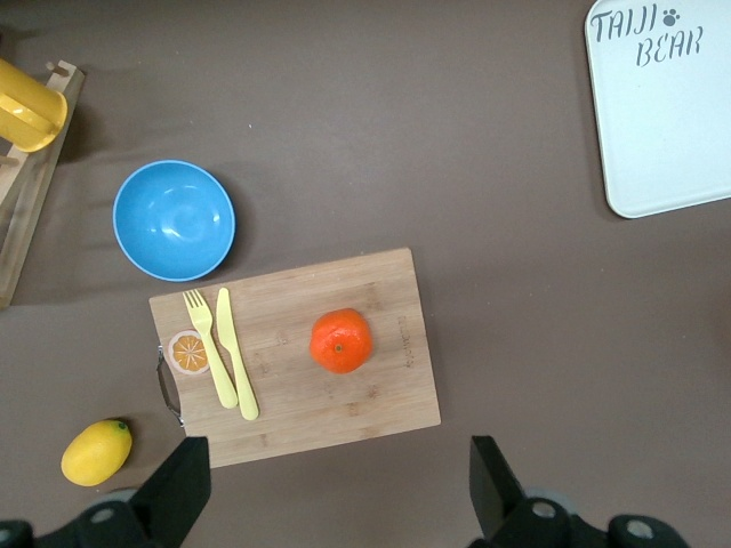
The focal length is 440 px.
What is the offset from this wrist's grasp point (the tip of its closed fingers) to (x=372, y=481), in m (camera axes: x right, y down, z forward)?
(0.015, 0.212, 0.433)

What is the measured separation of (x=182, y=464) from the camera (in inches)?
5.11

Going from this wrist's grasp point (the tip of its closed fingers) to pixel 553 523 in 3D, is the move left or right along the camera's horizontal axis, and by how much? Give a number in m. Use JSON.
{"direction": "right", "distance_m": 0.052}

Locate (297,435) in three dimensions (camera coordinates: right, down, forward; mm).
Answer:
(-93, 203, 572)

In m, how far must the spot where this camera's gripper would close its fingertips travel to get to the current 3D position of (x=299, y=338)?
0.396

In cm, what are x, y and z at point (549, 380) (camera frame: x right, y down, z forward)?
(24.0, 13.5, 58.5)

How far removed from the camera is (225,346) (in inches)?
21.54

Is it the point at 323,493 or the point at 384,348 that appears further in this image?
the point at 323,493

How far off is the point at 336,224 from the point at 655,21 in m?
0.450

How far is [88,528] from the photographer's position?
9.9cm

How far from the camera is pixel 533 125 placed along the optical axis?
53.6 cm

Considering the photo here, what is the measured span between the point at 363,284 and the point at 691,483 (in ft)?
1.769

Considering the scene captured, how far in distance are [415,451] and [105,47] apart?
626mm

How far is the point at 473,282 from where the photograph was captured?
1.845 feet

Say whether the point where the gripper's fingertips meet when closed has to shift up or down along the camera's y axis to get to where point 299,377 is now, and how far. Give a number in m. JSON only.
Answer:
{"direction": "down", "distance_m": 0.062}

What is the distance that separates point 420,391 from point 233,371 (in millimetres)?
238

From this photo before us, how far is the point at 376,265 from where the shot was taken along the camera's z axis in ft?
1.781

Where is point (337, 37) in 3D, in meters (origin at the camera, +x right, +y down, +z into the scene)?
(-0.037, -0.283, 0.515)

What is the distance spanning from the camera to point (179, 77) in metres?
0.515

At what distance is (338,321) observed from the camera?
507mm

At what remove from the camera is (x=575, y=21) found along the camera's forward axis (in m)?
0.520

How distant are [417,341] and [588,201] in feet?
0.912

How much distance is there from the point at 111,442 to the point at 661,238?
736 millimetres

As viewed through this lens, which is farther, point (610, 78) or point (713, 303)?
point (713, 303)

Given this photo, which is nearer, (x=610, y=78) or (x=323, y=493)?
(x=610, y=78)
